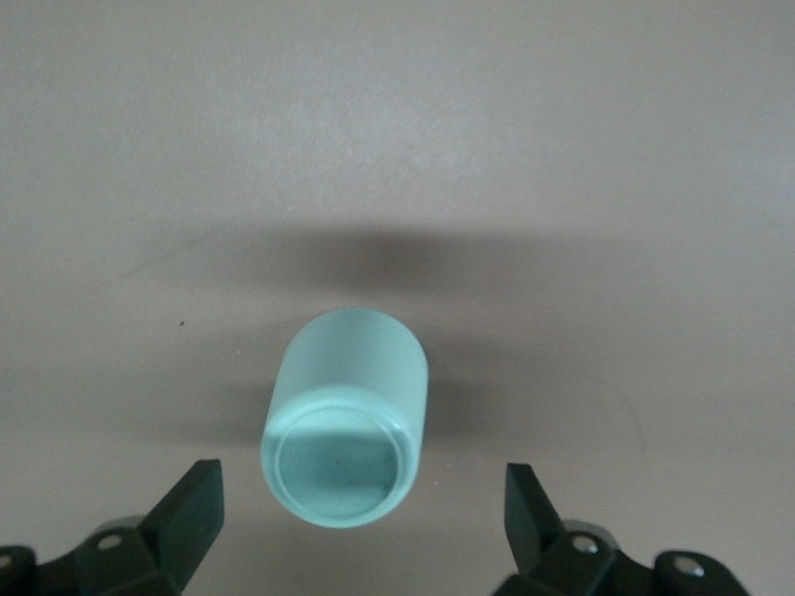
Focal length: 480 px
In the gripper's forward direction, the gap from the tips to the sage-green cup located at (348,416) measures 0.7 centimetres.
